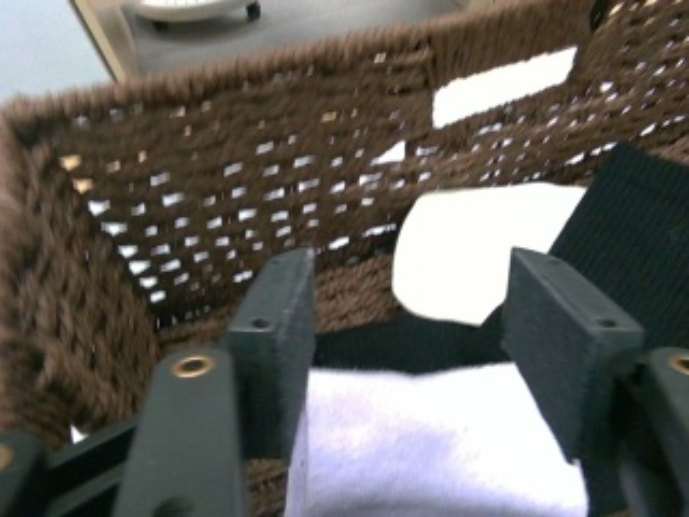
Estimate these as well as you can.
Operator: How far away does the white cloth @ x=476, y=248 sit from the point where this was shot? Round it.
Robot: Approx. 21 centimetres.
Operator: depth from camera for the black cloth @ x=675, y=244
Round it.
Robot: Approx. 19 centimetres.
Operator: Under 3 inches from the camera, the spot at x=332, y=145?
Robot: No.
